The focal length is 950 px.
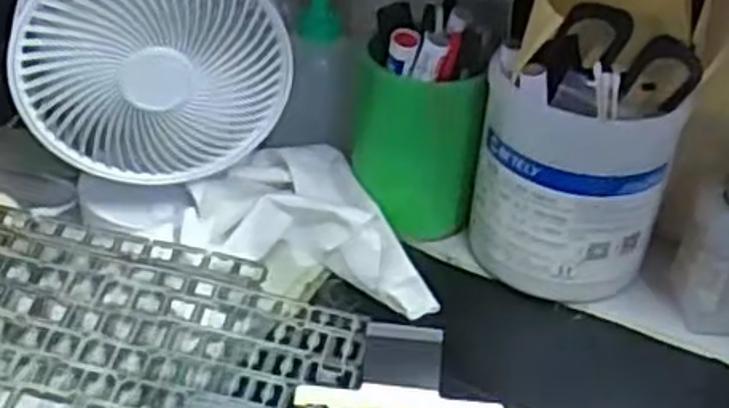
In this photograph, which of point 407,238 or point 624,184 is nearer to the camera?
point 624,184

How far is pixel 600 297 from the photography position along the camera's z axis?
0.58 metres

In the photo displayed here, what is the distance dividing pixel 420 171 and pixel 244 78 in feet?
0.45

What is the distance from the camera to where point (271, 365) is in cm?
51.0

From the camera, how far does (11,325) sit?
0.52 metres

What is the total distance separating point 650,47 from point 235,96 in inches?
8.97

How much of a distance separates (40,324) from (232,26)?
190mm

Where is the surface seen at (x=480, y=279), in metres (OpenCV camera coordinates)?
(0.073, 0.047, 0.590)

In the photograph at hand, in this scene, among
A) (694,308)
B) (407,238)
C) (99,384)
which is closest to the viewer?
(99,384)

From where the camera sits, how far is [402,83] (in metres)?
0.58

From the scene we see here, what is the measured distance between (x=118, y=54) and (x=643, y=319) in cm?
34.4

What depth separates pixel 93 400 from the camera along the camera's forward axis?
1.613 ft

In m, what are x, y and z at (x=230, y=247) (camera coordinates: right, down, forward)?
(-0.079, 0.026, 0.565)

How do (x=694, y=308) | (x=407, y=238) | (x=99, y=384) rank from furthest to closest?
(x=407, y=238), (x=694, y=308), (x=99, y=384)

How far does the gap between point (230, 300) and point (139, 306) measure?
50 millimetres

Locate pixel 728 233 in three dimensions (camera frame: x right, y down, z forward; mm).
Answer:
(208, 17, 537)

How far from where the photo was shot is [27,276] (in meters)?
0.54

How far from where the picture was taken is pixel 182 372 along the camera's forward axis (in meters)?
0.50

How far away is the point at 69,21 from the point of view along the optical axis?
1.615 ft

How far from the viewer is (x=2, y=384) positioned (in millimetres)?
496

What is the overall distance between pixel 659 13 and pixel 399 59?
0.15 meters

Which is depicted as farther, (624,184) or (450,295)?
(450,295)

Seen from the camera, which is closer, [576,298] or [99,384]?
[99,384]
